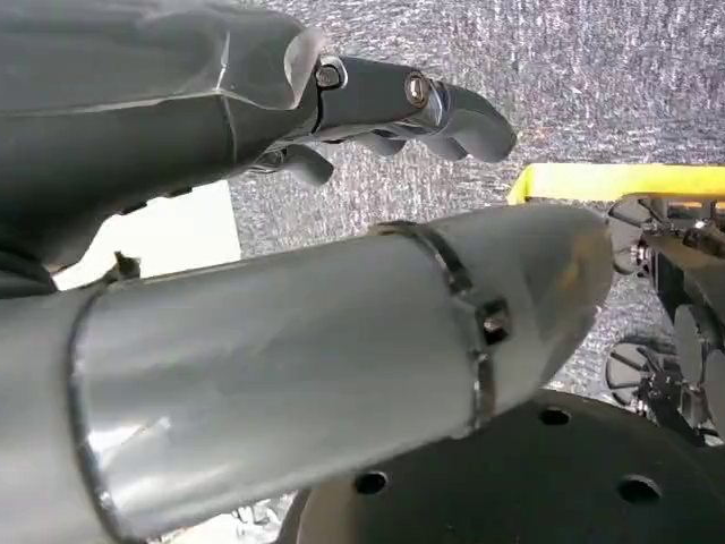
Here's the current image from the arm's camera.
What's the straight distance from pixel column 724, row 31 over to pixel column 687, row 414?
A. 789 mm
B. 370 mm

B

Give me the direct distance from pixel column 606, row 483 to pixel column 549, row 418. Give it in mm. No need to be exact.

28 mm

Is it pixel column 549, row 418 or pixel column 716, row 168 that's farther from the camera?
A. pixel column 549, row 418
B. pixel column 716, row 168

B

Looking at this photo, what's the depth of pixel column 496, row 85?
A. 597 mm
B. 280 mm

A

